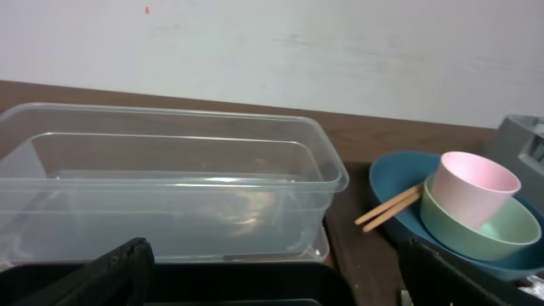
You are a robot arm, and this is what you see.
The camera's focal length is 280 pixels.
**Question:** How far off is point [282, 191] from point [160, 112]? Use millimetres.
**Answer:** I get 175 mm.

**Question:** Nearer to camera: point [236, 265], or point [443, 209]?
**Answer:** Point [236, 265] is the nearer one.

**Question:** Distance from camera to point [471, 81] minus distance to point [331, 172]: what is it? Use millimetres.
**Answer:** Point [471, 81] sits 340 mm further back.

**Question:** Tell me which of point [282, 191] and point [160, 112] is more distant from the lens.
**Answer:** Looks like point [160, 112].

**Question:** Say the depth of point [181, 147]. Use millimetres.
**Answer:** 337 mm, roughly.

**Question:** what is distance between point [181, 147] and point [471, 81]
Use millimetres.
**Answer:** The distance is about 626 mm.

